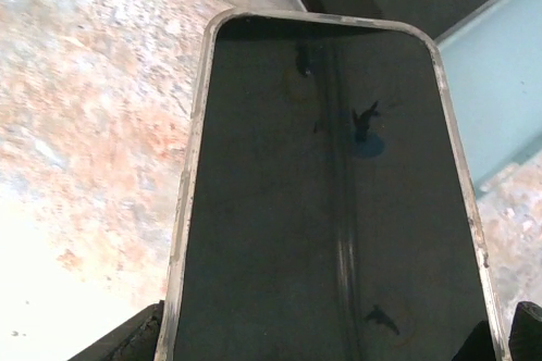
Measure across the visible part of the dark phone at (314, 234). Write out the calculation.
True size ≈ 7.0 cm
Edges: (191, 221), (474, 252)
Size in pixels = √((474 - 191)² + (252 - 221)²) = 285 px
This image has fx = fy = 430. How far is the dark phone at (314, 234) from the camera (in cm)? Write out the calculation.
Distance from the camera = focal length × true size / size in pixels = 430 × 7.0 / 285 = 10.6 cm
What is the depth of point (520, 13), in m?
0.193
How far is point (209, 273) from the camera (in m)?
0.097
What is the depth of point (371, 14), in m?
0.162
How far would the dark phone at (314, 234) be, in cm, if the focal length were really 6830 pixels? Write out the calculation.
Distance from the camera = focal length × true size / size in pixels = 6830 × 7.0 / 285 = 167.8 cm
